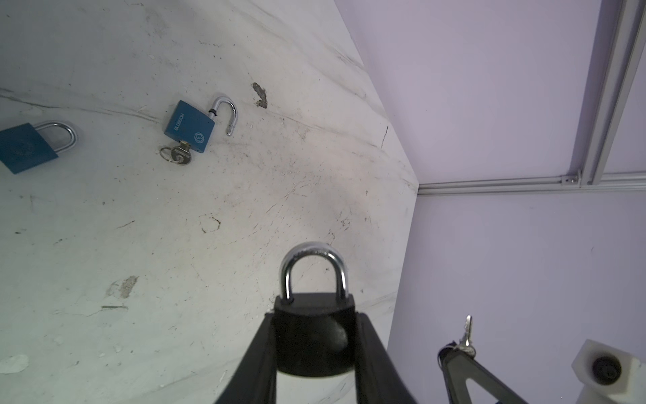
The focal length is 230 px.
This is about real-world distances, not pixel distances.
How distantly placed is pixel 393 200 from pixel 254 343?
59.0cm

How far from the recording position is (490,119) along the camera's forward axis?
0.534m

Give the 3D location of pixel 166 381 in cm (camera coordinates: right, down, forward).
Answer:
(-14.7, 16.6, 22.0)

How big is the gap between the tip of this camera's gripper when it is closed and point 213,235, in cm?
20.0

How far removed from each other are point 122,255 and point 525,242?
0.803 meters

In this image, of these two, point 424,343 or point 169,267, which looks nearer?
point 169,267

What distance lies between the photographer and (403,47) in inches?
18.77

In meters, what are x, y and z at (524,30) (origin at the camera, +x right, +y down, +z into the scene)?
(0.354, -0.268, 0.387)

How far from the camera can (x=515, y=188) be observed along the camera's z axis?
64.1cm

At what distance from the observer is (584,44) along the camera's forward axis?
0.373m

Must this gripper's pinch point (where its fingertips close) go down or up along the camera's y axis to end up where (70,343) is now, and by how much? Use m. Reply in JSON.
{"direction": "down", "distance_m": 0.053}

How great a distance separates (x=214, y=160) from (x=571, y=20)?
1.877 feet

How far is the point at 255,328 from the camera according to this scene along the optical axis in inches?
11.63

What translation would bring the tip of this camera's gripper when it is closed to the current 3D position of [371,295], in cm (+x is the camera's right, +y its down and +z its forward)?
(12.5, 15.7, 42.8)

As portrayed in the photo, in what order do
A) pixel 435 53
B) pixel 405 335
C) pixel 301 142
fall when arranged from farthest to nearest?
1. pixel 405 335
2. pixel 435 53
3. pixel 301 142

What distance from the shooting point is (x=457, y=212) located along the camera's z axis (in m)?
0.715

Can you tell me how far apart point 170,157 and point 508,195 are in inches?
32.30

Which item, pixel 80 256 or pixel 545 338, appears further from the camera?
pixel 545 338

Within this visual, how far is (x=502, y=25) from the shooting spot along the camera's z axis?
39.1 centimetres

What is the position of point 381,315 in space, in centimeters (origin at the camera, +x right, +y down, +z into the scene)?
(15.9, 26.9, 56.0)

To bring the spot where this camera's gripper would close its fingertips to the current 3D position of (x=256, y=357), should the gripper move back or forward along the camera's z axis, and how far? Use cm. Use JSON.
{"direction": "back", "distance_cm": 2.4}

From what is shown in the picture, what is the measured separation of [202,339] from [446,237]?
2.263ft

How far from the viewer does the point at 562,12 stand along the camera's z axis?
0.353 m

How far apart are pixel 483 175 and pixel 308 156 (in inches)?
23.62

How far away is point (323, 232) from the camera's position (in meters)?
0.397

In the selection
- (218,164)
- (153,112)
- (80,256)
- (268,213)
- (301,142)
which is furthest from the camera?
(301,142)

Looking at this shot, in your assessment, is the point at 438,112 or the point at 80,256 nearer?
the point at 80,256
